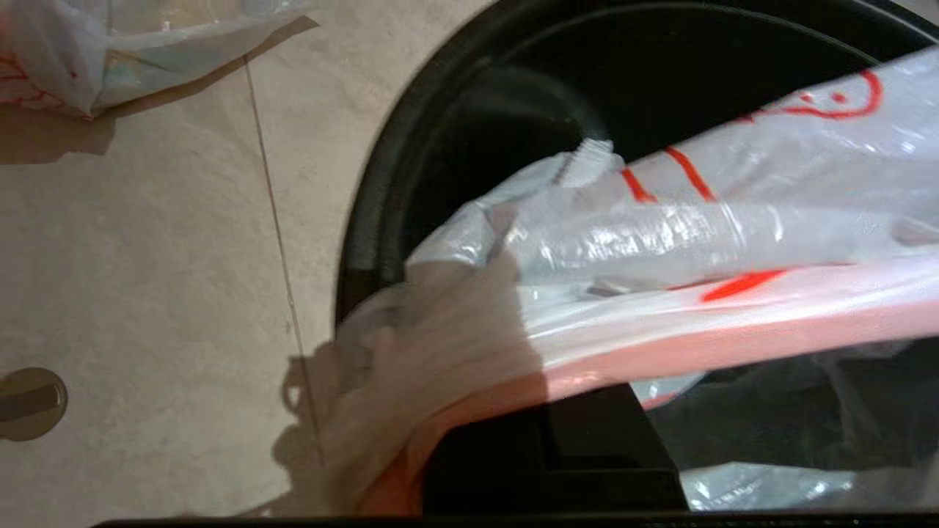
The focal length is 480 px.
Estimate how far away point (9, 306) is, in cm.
40.8
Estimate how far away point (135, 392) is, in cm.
40.8
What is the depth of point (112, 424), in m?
0.401
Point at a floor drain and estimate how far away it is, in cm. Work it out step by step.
Position in the image: (29, 404)
Edges: (34, 367), (34, 438)
Size in the image = 438 − 367 = 71 px
Real size ≈ 5.9 cm
Distance = focal length × real size / size in the image = 480 × 5.9 / 71 = 39.9 cm
